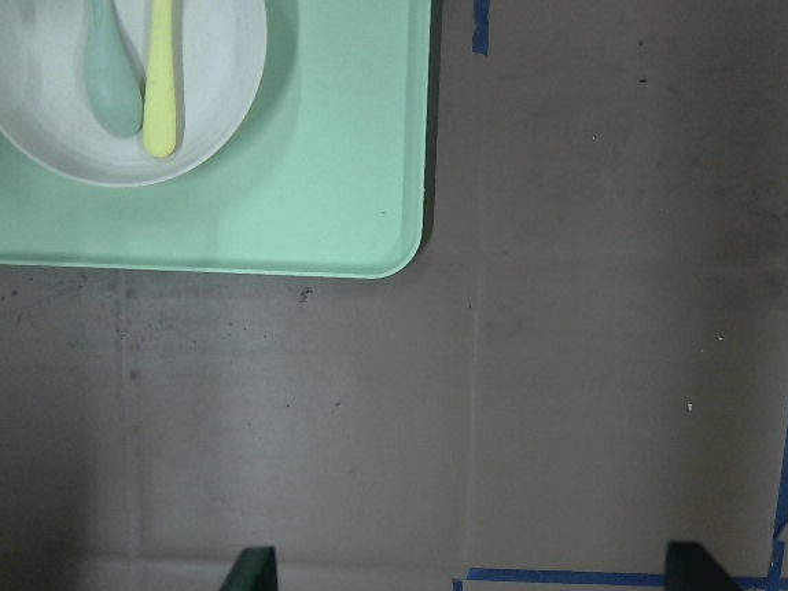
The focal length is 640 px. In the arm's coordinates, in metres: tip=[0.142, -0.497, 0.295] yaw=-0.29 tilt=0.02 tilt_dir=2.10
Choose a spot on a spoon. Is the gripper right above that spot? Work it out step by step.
Spoon: pixel (110, 76)
Spot straight below the gripper: (445, 375)
Offset right in the image ≈ -0.216 m
Offset up in the image ≈ 0.206 m
Image right, in the arm's axes = (cos(yaw), sin(yaw)) = (cos(-0.29), sin(-0.29)) = (0.958, -0.286)
Image up, in the arm's axes = (-sin(yaw), cos(yaw)) = (0.286, 0.958)
Move = offset right × image right + offset up × image up = -0.216 × (0.958, -0.286) + 0.206 × (0.286, 0.958) = (-0.148, 0.259) m
Goal = tip + move = (0.142, -0.497) + (-0.148, 0.259) = (-0.006, -0.238) m
Length of the move = √((-0.148)² + 0.259²) = 0.298 m
Lined up (within 0.02 m)? 0.298 ≥ 0.02, so no
